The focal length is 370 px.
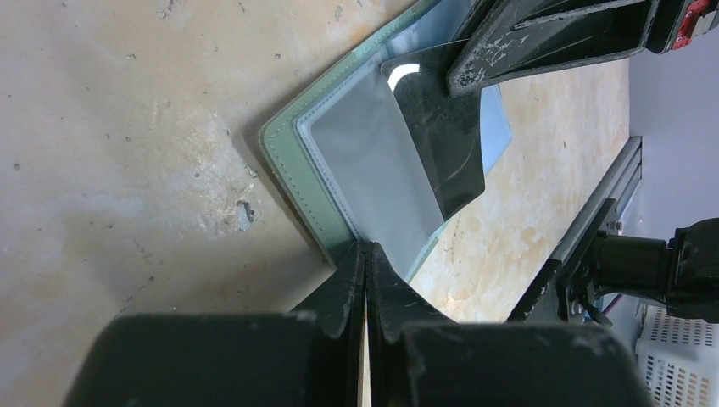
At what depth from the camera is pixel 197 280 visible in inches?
4.33

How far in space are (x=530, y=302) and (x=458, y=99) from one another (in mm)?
204

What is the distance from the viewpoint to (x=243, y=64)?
0.379 feet

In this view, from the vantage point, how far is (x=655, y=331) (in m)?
0.65

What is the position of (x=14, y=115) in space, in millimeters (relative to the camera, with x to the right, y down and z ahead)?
(-77, -19, 80)

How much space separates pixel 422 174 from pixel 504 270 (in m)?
0.13

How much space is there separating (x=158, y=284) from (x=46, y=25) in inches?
2.66

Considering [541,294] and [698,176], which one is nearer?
[541,294]

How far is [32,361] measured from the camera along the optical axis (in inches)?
3.33

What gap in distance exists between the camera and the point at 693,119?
1.796 ft

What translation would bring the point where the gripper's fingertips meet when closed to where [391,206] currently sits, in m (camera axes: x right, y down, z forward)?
(0.011, -0.018, 0.010)

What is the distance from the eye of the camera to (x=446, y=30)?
180 millimetres

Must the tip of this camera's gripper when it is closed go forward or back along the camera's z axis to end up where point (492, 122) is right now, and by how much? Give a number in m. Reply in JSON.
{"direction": "forward", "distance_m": 0.076}

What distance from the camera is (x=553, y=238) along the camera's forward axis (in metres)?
0.33

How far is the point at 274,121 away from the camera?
119 millimetres

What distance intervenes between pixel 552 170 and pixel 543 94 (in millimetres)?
67

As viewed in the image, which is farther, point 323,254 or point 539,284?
point 539,284

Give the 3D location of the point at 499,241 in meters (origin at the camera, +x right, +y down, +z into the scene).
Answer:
(0.094, 0.026, 0.255)

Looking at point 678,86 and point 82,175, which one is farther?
point 678,86

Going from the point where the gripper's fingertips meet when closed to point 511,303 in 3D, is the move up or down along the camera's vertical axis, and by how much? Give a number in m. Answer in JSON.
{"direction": "down", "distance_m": 0.057}

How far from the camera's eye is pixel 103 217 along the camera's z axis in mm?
92

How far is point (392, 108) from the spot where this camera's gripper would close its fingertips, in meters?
0.06

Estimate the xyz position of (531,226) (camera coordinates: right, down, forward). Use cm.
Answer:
(13.3, 1.9, 29.4)

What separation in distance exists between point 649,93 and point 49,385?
740 millimetres

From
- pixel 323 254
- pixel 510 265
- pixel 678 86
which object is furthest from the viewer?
pixel 678 86

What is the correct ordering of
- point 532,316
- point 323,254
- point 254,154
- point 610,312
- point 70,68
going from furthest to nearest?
point 610,312 > point 532,316 > point 323,254 > point 254,154 > point 70,68

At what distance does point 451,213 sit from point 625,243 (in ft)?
0.95
